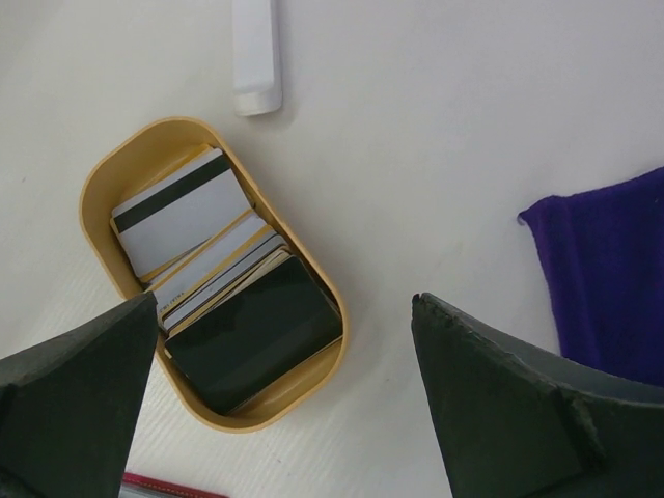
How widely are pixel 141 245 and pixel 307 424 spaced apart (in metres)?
0.151

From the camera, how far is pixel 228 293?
246 mm

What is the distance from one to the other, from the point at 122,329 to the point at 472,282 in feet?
0.684

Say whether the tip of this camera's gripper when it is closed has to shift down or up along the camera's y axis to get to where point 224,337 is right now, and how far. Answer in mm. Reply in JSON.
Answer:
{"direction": "down", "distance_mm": 30}

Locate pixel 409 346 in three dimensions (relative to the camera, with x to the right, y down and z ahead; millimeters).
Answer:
(44, 56, 266)

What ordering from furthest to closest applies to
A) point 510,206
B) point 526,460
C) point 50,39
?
point 50,39 → point 510,206 → point 526,460

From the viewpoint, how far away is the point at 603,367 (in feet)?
0.806

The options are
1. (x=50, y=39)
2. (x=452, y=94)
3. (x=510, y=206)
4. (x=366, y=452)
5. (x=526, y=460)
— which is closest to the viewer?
(x=526, y=460)

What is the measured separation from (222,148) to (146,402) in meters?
0.166

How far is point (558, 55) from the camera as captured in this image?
0.297m

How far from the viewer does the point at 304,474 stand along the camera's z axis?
0.255 m

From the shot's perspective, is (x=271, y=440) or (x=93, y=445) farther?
(x=271, y=440)

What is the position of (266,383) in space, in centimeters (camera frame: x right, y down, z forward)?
(-3.7, 7.4, 24.5)

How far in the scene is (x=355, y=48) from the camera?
0.314m

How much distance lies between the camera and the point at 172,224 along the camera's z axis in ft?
0.915

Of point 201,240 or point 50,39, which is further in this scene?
point 50,39

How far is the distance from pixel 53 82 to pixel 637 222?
41.4 centimetres

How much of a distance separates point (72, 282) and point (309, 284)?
17.8 centimetres

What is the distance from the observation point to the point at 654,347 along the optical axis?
249mm

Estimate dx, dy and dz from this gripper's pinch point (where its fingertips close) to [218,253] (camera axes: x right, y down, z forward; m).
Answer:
(-0.049, -0.015, 0.107)

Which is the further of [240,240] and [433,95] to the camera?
[433,95]

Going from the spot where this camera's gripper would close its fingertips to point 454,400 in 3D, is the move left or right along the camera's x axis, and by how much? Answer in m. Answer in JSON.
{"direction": "right", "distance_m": 0.047}

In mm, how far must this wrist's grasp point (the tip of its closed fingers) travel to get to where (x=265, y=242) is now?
109

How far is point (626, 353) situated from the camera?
24.9 cm

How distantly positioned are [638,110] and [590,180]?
52 millimetres

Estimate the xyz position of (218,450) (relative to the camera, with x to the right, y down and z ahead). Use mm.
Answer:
(-68, 121, 262)

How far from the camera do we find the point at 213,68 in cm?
32.3
